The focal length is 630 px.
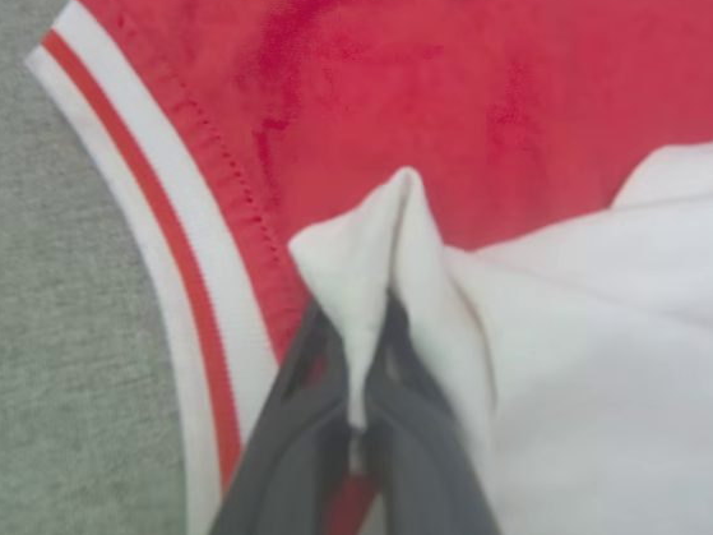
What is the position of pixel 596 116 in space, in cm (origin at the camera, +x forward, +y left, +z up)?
(14.6, -5.7, 3.6)

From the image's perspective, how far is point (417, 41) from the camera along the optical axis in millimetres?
155

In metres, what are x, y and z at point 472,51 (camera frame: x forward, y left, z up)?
(0.154, -0.029, 0.054)

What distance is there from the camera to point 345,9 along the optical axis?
0.516 ft

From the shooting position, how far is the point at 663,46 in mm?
152

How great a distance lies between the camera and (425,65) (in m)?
0.15

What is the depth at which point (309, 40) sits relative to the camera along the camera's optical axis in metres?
0.15

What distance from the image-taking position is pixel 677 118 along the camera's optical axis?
0.15m

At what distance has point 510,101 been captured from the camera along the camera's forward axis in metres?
0.15

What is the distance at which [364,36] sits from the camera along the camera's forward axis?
0.508ft

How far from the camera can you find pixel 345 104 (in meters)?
0.14
